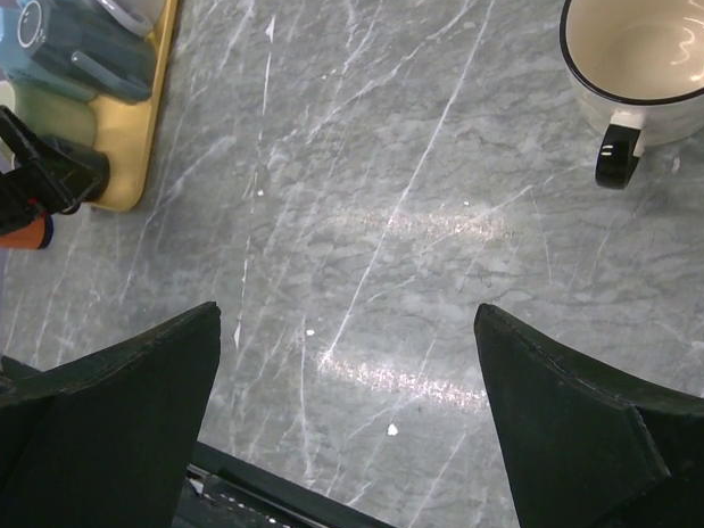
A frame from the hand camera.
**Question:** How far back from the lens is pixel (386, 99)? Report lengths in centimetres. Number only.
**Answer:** 36.4

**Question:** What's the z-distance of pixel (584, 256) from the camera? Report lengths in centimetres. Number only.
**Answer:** 28.4

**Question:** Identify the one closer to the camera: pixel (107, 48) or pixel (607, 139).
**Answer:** pixel (607, 139)

